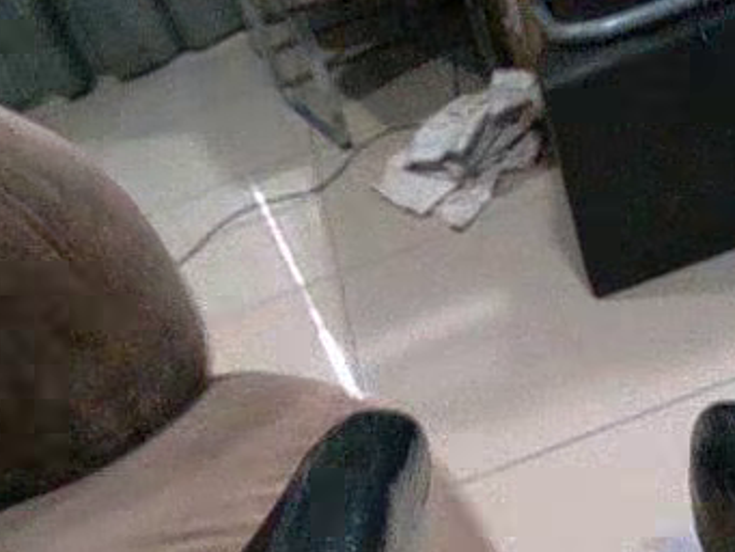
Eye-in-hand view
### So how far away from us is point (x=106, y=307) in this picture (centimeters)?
about 56.8 cm

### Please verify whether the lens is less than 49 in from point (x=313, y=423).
yes

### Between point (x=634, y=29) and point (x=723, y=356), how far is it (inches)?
about 14.8 in

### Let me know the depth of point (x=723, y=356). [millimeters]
about 950 mm

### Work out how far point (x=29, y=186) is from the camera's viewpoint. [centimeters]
about 55.0 cm

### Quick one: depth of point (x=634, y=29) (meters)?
about 0.967 m

